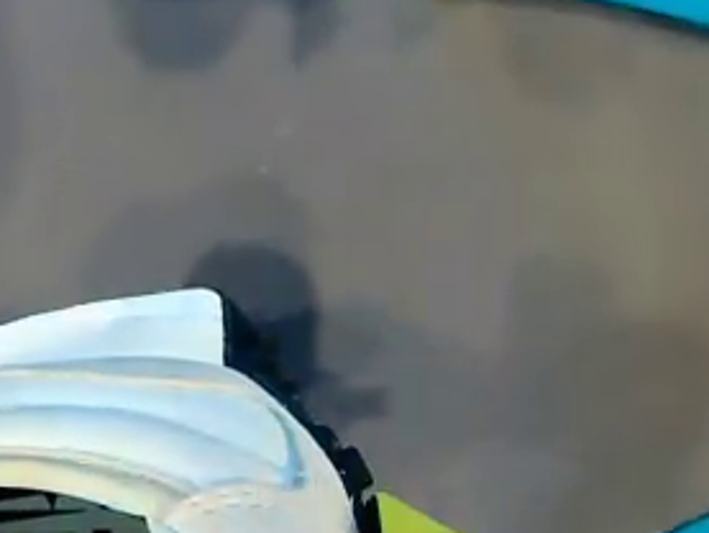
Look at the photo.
- Kindly provide the distance between the spot at pixel (579, 83) and the spot at pixel (323, 370). In millimeters, please.
- 239mm.
- please estimate depth for the spot at pixel (426, 221)
In millimeters, please.
- 295mm.
- Please tell me the depth of the spot at pixel (323, 370) as seen from the camera. In millimeters, please.
- 288mm.
- Distance, the spot at pixel (113, 224) to the spot at pixel (474, 524)? In millimeters, please.
- 280mm.
